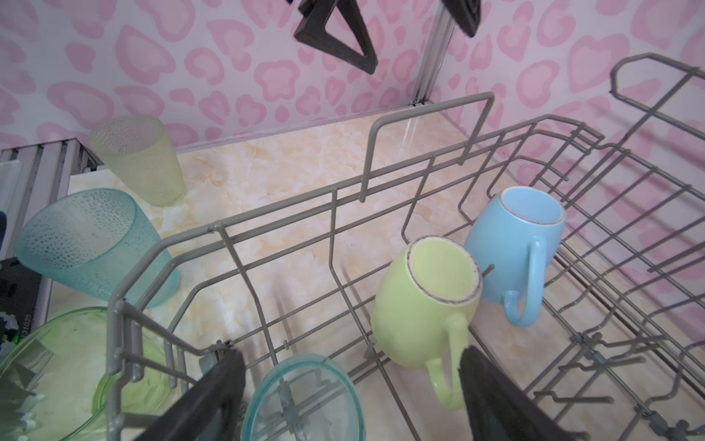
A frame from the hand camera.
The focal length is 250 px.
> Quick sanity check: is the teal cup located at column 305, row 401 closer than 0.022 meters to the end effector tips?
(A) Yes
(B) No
B
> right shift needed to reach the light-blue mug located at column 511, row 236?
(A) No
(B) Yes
B
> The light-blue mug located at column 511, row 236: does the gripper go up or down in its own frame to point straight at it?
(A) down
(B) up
A
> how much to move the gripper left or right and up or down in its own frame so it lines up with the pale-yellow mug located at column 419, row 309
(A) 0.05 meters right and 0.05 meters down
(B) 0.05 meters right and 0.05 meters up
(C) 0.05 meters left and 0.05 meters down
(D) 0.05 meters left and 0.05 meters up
A
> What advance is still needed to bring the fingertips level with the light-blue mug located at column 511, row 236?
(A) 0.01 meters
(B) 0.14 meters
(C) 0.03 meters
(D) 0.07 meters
B
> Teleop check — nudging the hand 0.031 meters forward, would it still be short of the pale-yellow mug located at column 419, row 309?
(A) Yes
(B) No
A
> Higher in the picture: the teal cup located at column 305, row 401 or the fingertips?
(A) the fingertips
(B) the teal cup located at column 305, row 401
A
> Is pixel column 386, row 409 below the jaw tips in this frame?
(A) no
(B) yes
B
